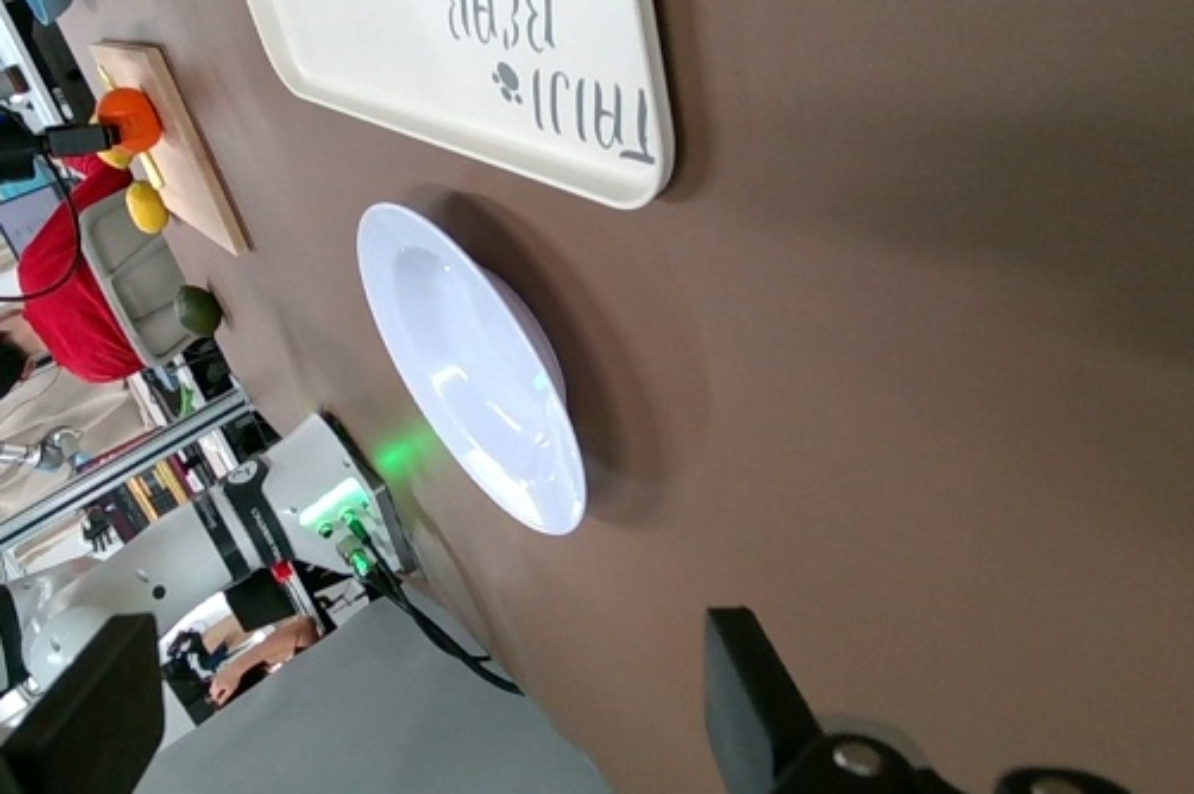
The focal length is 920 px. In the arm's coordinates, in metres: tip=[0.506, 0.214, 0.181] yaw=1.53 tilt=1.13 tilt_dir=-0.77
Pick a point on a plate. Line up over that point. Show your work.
Plate: at (467, 343)
Going straight down, the gripper lands at: (1021, 207)
Gap right in the picture ≈ -0.236 m
Gap up in the picture ≈ -0.296 m
Picture right, in the arm's axes = (cos(yaw), sin(yaw)) = (cos(1.53), sin(1.53)) = (0.041, 0.999)
Picture up, in the arm's axes = (-sin(yaw), cos(yaw)) = (-0.999, 0.041)
Move = gap right * picture right + gap up * picture up = -0.236 * (0.041, 0.999) + (-0.296) * (-0.999, 0.041) = (0.286, -0.248) m
New position = tip + move = (0.506, 0.214) + (0.286, -0.248) = (0.792, -0.034) m
Length of the move = sqrt(0.286^2 + (-0.248)^2) = 0.379 m
Already lined up (within 0.02 m)? 0.379 >= 0.02, so no
